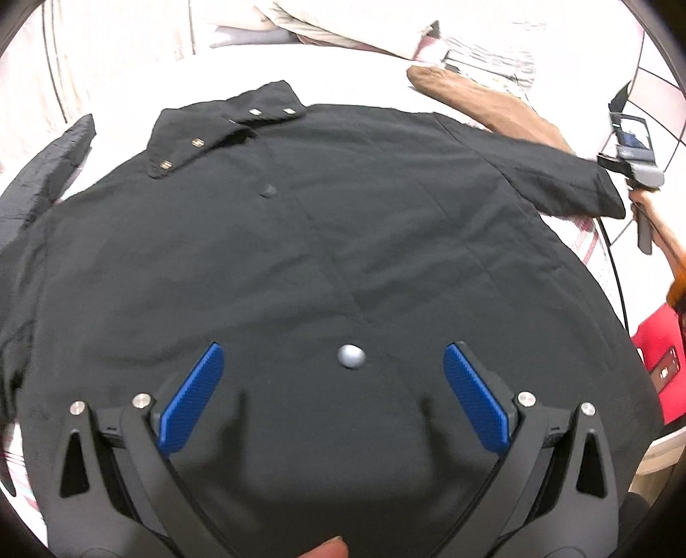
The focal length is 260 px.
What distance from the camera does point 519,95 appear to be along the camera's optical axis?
90.9 cm

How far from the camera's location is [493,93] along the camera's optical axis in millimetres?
513

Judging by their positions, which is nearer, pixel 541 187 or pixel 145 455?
pixel 145 455

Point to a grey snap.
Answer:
(350, 356)

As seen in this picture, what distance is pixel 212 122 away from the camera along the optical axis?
0.827 feet

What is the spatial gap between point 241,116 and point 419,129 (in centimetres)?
22.9

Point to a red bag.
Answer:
(660, 365)

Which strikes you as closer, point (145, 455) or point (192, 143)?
point (145, 455)

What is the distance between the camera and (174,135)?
253mm

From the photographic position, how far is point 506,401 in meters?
0.07

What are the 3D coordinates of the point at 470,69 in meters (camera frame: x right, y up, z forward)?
(0.752, 1.164, 0.981)

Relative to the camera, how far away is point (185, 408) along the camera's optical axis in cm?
7.2

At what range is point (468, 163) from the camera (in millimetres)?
250

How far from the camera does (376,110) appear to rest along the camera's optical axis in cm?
32.0

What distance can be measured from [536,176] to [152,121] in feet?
2.31

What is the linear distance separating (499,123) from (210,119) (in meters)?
0.53

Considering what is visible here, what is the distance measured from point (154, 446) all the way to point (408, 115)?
0.42 meters

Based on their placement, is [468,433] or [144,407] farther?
[468,433]

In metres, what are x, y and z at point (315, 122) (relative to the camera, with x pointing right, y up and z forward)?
(-0.024, 0.188, 0.280)

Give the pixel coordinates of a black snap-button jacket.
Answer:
(326, 241)
